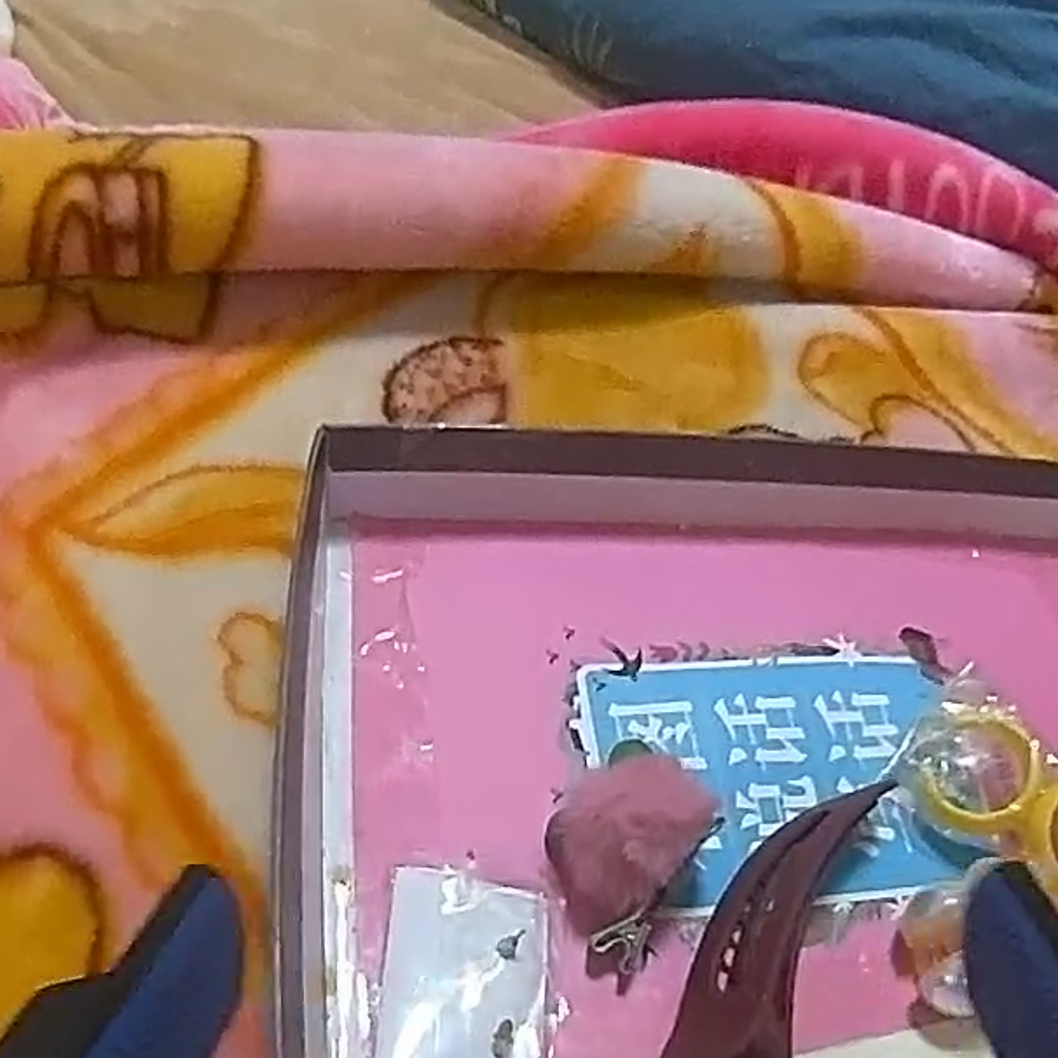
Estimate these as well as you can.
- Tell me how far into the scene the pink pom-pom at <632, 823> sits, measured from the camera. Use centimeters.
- About 25.9 cm
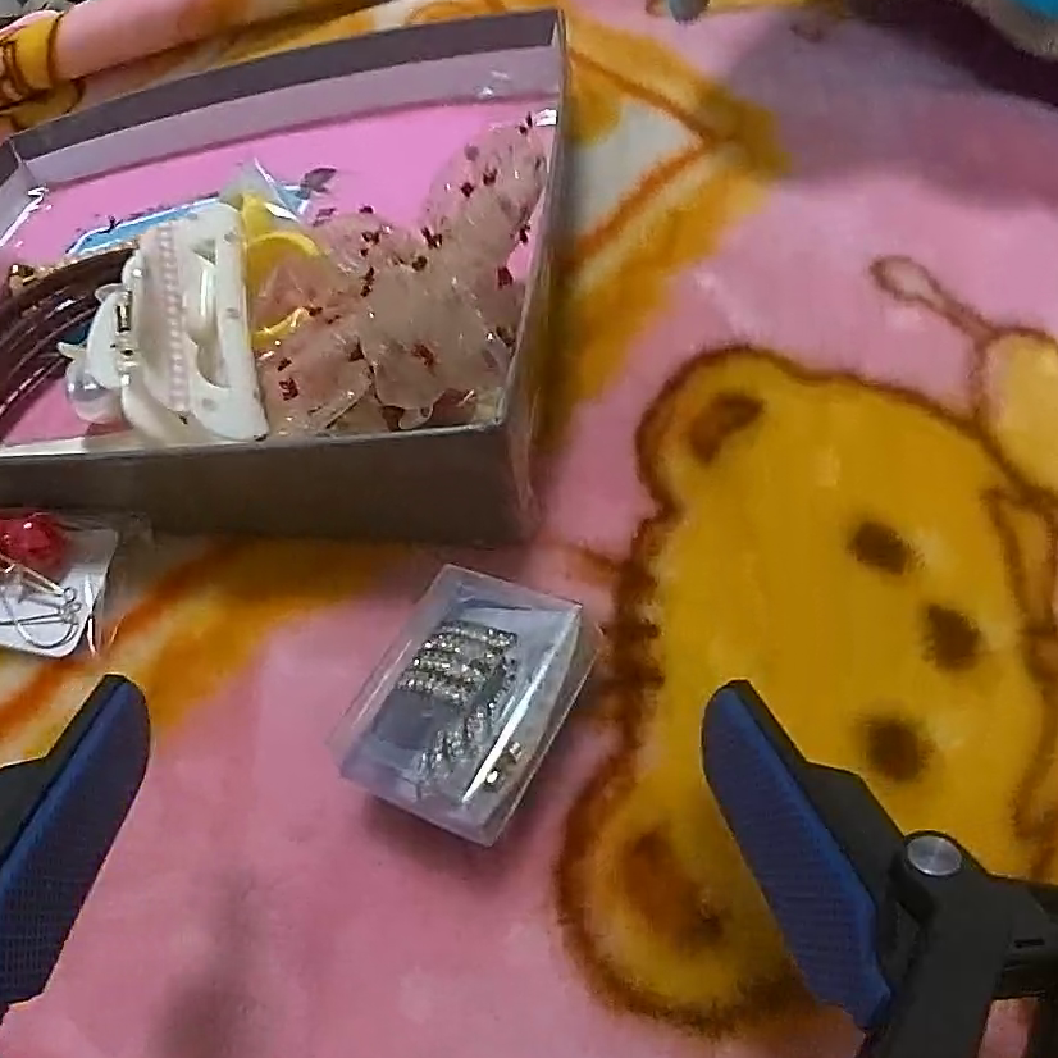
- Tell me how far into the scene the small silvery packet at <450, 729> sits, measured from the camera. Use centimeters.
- About 12.7 cm
